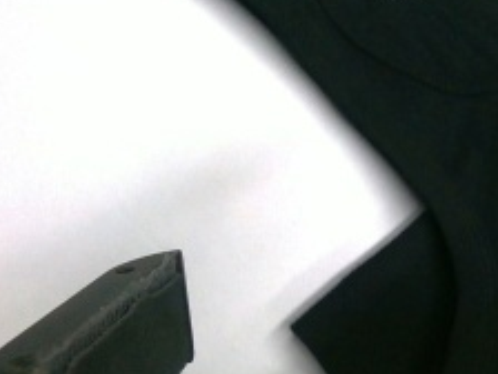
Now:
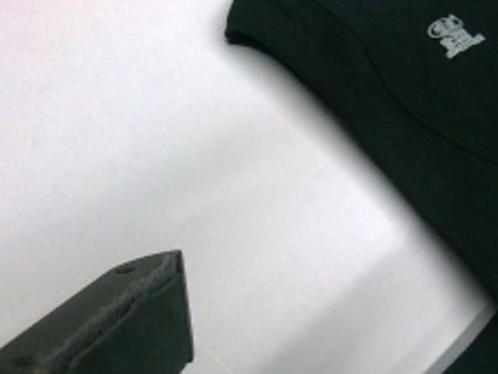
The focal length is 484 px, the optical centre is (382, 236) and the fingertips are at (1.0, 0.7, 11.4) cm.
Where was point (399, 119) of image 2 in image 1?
[338, 43]
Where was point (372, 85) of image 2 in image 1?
[314, 14]
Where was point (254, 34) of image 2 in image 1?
out of view
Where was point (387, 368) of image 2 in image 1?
[317, 255]
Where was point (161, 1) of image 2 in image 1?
out of view
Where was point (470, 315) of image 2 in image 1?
[399, 213]
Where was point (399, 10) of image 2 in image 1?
out of view
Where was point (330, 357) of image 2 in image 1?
[259, 243]
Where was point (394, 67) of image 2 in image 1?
[337, 1]
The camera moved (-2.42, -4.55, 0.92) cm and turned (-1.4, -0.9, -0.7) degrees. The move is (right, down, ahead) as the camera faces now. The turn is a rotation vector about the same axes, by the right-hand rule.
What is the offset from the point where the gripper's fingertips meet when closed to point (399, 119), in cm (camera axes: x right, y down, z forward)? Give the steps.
Same point in image 1: (338, 43)
Lens distortion: small
Without the rotation = (338, 43) rotated by (1.4, 0.9, 0.7) degrees = (348, 29)
Disparity in y = 29 - 119 = -90 px
Pixels from centre = 29 - 236 = -207 px
Depth = (focal length × move down - pixels from centre × move ahead) / disparity = (484 × (-4.55) - (-207) × 0.92) / (-90) = (-2202.2 - (-190.44)) / (-90) = -2011.76 / (-90) = 22.4 cm
Right of the camera = (x - centre x) × depth / focal length = (399 - 382) × 22.4 / 484 = 0.8 cm
Down from the camera = (y - centre y) × depth / focal length = (119 - 236) × 22.4 / 484 = -5.4 cm
Offset = (right, down, depth) - fingertips = (0.8, -5.4, 22.4) - (1.0, 0.7, 11.4) = (-0.2, -6.1, 11.0) cm
Is that point where the fingertips would close? no
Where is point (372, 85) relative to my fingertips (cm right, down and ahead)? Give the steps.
Same point in image 1: (314, 14)
Lens distortion: small
Without the rotation = (314, 14) rotated by (1.4, 0.9, 0.7) degrees = (324, -1)
Disparity in y = -1 - 85 = -86 px
Pixels from centre = -1 - 236 = -237 px
Depth = (focal length × move down - pixels from centre × move ahead) / disparity = (484 × (-4.55) - (-237) × 0.92) / (-86) = (-2202.2 - (-218.04)) / (-86) = -1984.16 / (-86) = 23.1 cm
Right of the camera = (x - centre x) × depth / focal length = (372 - 382) × 23.1 / 484 = -0.5 cm
Down from the camera = (y - centre y) × depth / focal length = (85 - 236) × 23.1 / 484 = -7.2 cm
Offset = (right, down, depth) - fingertips = (-0.5, -7.2, 23.1) - (1.0, 0.7, 11.4) = (-1.5, -7.9, 11.7) cm
Is that point where the fingertips would close? no
